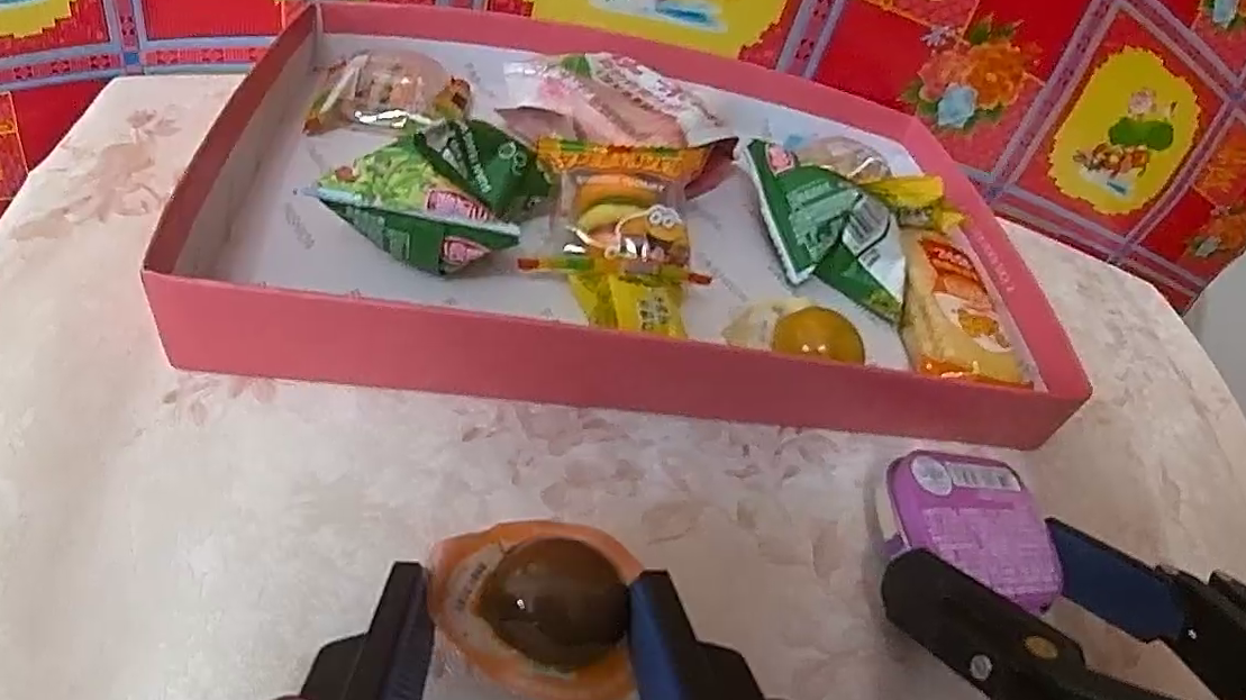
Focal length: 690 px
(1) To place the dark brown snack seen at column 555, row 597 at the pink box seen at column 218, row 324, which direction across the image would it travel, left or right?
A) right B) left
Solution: B) left
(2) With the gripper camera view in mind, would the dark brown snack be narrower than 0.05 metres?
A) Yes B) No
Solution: A) Yes
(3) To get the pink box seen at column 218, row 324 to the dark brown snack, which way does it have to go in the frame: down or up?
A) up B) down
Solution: B) down
